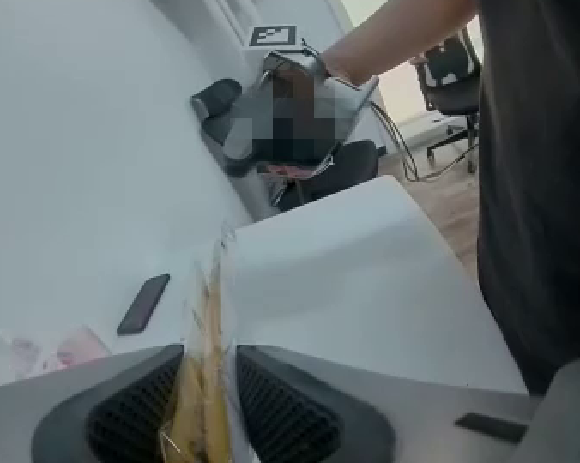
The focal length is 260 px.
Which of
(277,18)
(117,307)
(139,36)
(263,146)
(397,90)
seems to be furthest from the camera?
(397,90)

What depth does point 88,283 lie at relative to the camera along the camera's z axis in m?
0.400

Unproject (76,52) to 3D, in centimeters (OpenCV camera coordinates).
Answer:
(-59.8, -55.1, 48.8)

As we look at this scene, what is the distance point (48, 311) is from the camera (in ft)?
0.992

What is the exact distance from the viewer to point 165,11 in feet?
4.433

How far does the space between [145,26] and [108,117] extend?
87.8 cm

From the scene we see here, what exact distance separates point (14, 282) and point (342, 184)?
129.8cm

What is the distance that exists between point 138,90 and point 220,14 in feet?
3.737

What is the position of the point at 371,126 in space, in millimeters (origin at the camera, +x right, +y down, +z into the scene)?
(692, -840, 2074)

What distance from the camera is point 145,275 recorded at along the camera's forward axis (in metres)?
0.570

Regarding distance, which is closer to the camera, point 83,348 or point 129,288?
point 83,348

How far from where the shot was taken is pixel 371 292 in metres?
0.346

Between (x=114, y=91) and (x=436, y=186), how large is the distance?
1867mm

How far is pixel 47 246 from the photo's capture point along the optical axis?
0.329m

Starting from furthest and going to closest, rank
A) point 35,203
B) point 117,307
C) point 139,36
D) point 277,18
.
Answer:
point 277,18 → point 139,36 → point 117,307 → point 35,203

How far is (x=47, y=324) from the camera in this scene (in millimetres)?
292

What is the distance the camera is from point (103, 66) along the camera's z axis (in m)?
0.602

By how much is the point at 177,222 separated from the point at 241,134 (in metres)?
0.638

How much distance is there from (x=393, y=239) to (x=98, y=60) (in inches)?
37.80

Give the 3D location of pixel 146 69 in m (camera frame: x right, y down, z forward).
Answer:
(-0.578, -0.715, 0.872)

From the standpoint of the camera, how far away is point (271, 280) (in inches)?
17.26

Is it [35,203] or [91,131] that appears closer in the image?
[35,203]

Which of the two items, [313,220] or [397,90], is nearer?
[313,220]
